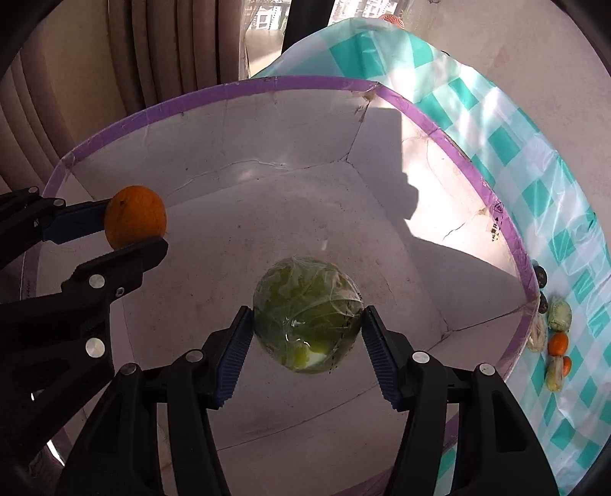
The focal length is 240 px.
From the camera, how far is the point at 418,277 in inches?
8.75

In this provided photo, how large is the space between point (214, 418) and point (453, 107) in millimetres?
486

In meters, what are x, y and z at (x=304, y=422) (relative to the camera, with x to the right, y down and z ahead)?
(-0.002, 0.137, 0.154)

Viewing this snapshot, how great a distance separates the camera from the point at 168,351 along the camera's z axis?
0.161 m

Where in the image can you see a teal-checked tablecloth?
(535, 191)

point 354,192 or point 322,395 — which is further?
point 354,192

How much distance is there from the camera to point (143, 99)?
45.6 centimetres

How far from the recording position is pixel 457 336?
0.178 metres

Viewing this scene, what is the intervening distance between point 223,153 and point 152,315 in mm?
164

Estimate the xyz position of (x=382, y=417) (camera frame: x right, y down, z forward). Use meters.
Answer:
(0.065, 0.141, 0.158)

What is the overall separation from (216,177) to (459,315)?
27.7cm

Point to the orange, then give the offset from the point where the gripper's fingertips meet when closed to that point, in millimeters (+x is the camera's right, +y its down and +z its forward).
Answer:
(136, 216), offset (-82, -54, -41)

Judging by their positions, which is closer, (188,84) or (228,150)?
(228,150)

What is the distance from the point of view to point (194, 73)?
0.451m

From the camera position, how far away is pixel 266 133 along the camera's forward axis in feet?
0.656

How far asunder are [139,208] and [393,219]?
0.759ft

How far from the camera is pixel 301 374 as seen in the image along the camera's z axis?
172mm

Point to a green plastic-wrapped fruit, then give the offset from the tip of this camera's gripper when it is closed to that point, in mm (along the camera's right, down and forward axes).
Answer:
(307, 314), offset (-1, -11, -34)

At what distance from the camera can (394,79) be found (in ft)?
0.658

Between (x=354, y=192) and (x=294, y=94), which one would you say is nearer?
(x=294, y=94)
